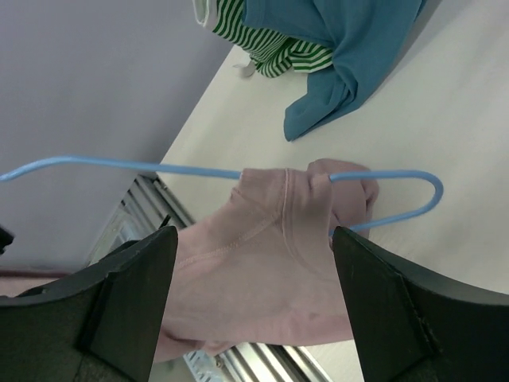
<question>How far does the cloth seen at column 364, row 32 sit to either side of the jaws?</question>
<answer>Right by 5.2 in</answer>
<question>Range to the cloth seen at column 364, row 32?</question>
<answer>Roughly 14.7 in</answer>
